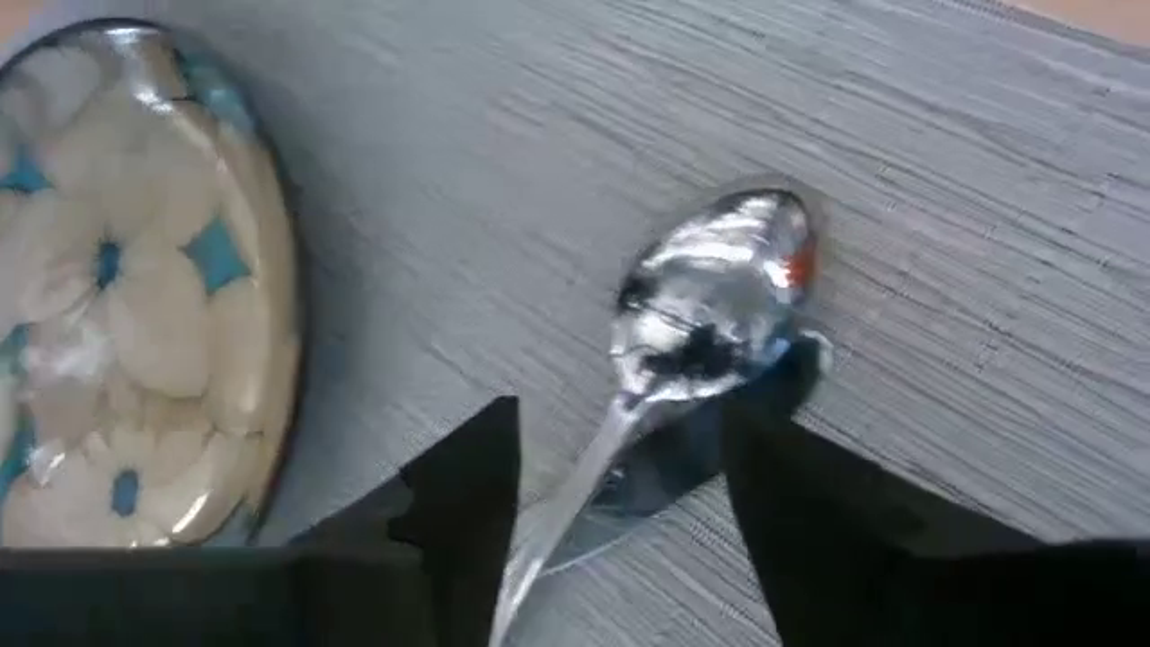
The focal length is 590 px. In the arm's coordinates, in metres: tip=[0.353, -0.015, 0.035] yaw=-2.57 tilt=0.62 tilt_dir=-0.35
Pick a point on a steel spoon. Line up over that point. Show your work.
Steel spoon: at (721, 308)
Spot straight below the gripper: (677, 418)
Error right in the picture ≈ 0.011 m
Error up in the picture ≈ 0.027 m
Picture right, in the arm's axes = (cos(yaw), sin(yaw)) = (cos(-2.57), sin(-2.57)) = (-0.841, -0.541)
Picture up, in the arm's axes = (-sin(yaw), cos(yaw)) = (0.541, -0.841)
Move = error right × picture right + error up × picture up = 0.011 × (-0.841, -0.541) + 0.027 × (0.541, -0.841) = (0.005, -0.029) m
New position = tip + move = (0.353, -0.015) + (0.005, -0.029) = (0.358, -0.044) m
Length of the move = √(0.005² + (-0.029)²) = 0.029 m
Lined up before the move (within 0.02 m)? 0.029 ≥ 0.02, so no
